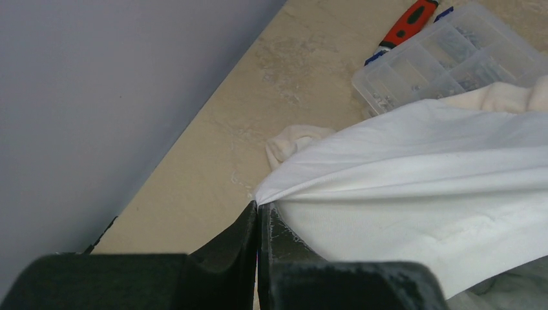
- If you measured from the camera, would point (63,206) or the pillowcase at (420,161) be closer?
= pillowcase at (420,161)
- If you measured from the camera, would point (263,78) or point (107,171) be closer?
= point (107,171)
- If you measured from the camera, would point (46,119) or the box at (446,51) be closer?
= point (46,119)
- If you measured from the camera, would point (293,13) or point (446,57) be closer?
= point (446,57)
